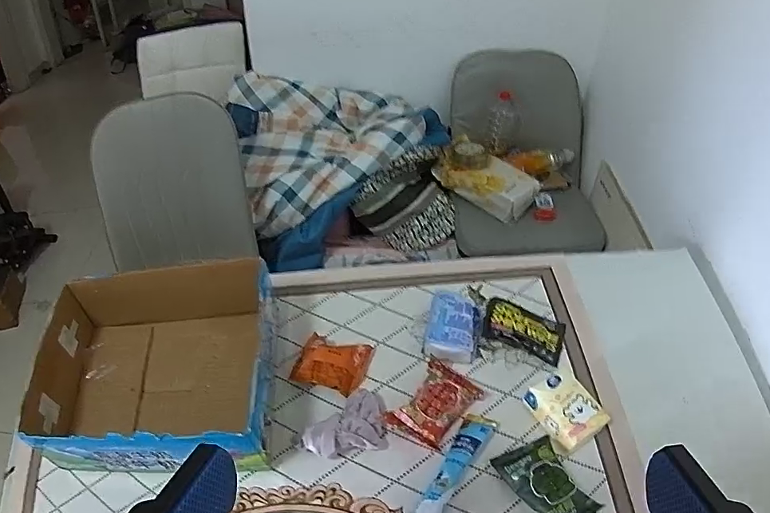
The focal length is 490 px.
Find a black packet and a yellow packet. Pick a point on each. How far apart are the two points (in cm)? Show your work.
Black packet: pixel (525, 333), depth ≈ 67.1 cm
Yellow packet: pixel (569, 404), depth ≈ 57.3 cm
Gap across the image ≈ 9.1 cm
Depth gap = 67.1 − 57.3 = 9.8 cm
Distance = √(gap across the image² + depth gap²) = √(9.1² + 9.8²) = 13.4 cm
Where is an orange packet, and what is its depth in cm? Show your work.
Position in the image: (331, 362)
Opposite edges: (299, 354), (367, 373)
Apparent size = √((367 − 299)² + (373 − 354)²) = 71 px
Actual size ≈ 9.1 cm
Distance = focal length × actual size / apparent size = 490 × 9.1 / 71 = 62.8 cm
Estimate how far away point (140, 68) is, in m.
1.231
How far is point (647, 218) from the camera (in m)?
1.061
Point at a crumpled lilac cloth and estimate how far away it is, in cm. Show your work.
Position in the image: (349, 424)
Opposite edges: (302, 434), (383, 415)
Apparent size = √((383 − 302)² + (434 − 415)²) = 83 px
Actual size ≈ 9.8 cm
Distance = focal length × actual size / apparent size = 490 × 9.8 / 83 = 57.9 cm
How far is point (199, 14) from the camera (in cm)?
301.7
